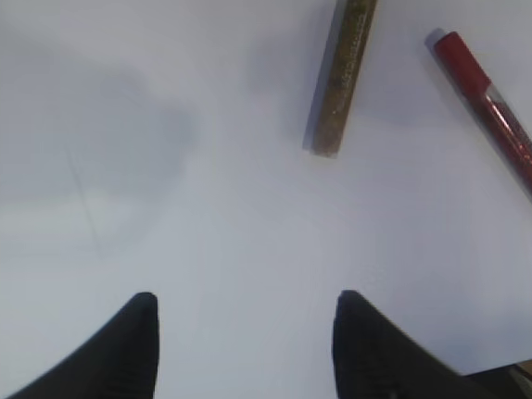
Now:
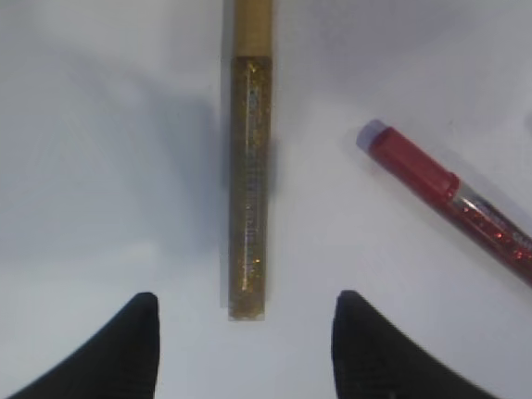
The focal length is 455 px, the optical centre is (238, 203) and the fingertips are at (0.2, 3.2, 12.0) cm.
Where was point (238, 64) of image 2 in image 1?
out of view
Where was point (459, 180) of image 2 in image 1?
[490, 83]
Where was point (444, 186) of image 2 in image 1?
[479, 83]
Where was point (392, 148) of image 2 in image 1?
[448, 44]
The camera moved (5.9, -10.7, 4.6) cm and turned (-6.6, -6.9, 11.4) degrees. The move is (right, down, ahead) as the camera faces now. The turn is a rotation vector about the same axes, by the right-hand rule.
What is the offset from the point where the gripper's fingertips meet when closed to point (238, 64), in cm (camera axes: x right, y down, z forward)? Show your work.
Same point in image 1: out of view, so can't triangulate
Depth ≈ 14.8 cm
Right of the camera = (x − centre x) × depth ÷ focal length = (238 − 238) × 14.8 ÷ 455 = 0.0 cm
Down from the camera = (y − centre y) × depth ÷ focal length = (64 − 203) × 14.8 ÷ 455 = -4.5 cm
From the fingertips = (right, down, depth) − fingertips = (0.0, -4.5, 14.8) − (0.2, 3.2, 12.0) = (-0.2, -7.7, 2.8) cm
Between the fingers? no
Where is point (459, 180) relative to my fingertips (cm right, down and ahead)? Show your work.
Same point in image 1: (490, 83)
Lens distortion: small
With the camera's turn undone = (490, 83) rotated by (6.6, 6.9, -11.4) degrees = (542, -47)
Parallax in y = -47 − 180 = -227 px
Pixels from centre = -47 − 203 = -250 px
Depth = (focal length × move down − pixels from centre × move ahead) ÷ parallax = (455 × (-10.7) − (-250) × 4.6) ÷ (-227) = (-4868.5 − (-1150)) ÷ (-227) = -3718.5 ÷ (-227) = 16.4 cm
Right of the camera = (x − centre x) × depth ÷ focal length = (459 − 238) × 16.4 ÷ 455 = 8.0 cm
Down from the camera = (y − centre y) × depth ÷ focal length = (180 − 203) × 16.4 ÷ 455 = -0.8 cm
From the fingertips = (right, down, depth) − fingertips = (8.0, -0.8, 16.4) − (0.2, 3.2, 12.0) = (7.8, -4.0, 4.4) cm
Between the fingers? no
